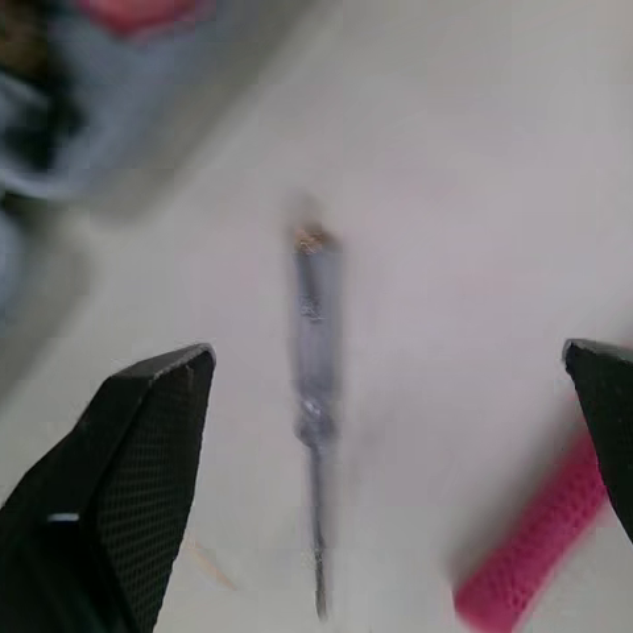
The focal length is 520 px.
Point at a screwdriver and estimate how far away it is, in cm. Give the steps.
Pixel: (314, 253)
Endpoints: (297, 422), (332, 422)
Size in pixels = 332 - 297 = 35 px
Real size: about 1.2 cm
Depth = focal length * real size / size in pixels = 520 * 1.2 / 35 = 17.8 cm
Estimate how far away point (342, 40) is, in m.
0.171
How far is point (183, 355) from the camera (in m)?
0.092
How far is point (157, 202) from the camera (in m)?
0.169
